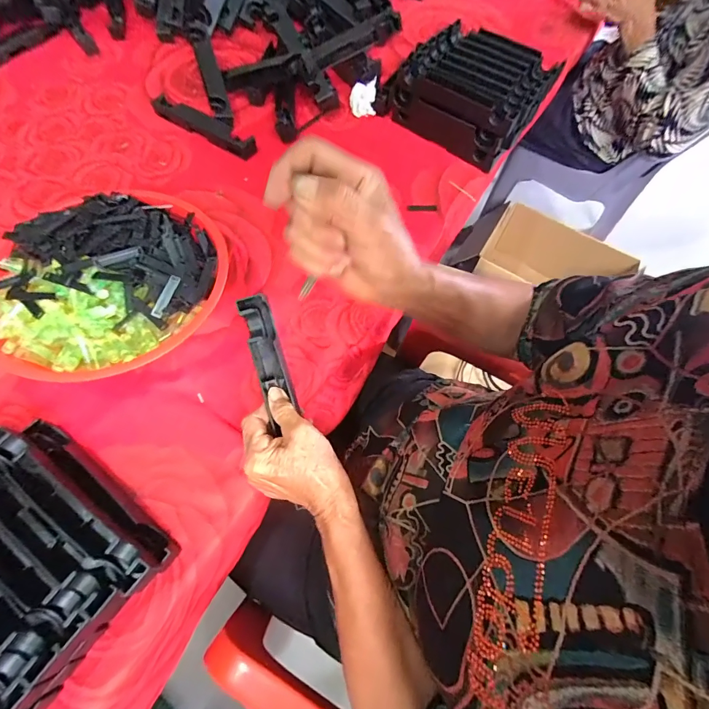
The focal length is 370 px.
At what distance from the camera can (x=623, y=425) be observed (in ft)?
0.67

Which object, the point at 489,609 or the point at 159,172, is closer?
the point at 489,609

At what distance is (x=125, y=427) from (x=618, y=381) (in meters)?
0.45

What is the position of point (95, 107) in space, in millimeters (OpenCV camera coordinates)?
(-441, -421, 632)

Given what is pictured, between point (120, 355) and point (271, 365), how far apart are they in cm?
15.7

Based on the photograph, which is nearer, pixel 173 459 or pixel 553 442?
pixel 553 442

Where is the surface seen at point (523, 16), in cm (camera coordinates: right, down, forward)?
(39.2, -78.4, 85.9)

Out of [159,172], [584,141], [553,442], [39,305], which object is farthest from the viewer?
[584,141]

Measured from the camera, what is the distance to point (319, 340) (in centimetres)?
45.6

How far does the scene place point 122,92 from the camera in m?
0.65

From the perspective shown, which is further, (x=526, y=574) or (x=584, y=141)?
(x=584, y=141)

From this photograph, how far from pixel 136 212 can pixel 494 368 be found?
44.8cm

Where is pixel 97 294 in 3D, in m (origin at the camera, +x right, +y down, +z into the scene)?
(-0.265, -0.062, 0.382)

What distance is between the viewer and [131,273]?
0.38 m

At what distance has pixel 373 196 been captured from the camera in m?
0.23

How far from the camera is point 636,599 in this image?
15.2 cm

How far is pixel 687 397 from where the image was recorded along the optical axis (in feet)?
0.63

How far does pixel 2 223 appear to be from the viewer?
50.3 cm

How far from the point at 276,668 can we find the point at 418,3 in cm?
119.6

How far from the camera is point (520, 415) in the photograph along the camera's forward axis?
269 mm

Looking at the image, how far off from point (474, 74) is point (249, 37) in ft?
1.64

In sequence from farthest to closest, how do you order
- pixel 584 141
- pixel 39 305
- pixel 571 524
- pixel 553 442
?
pixel 584 141 > pixel 39 305 > pixel 553 442 > pixel 571 524

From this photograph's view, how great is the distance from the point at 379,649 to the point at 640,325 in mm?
284
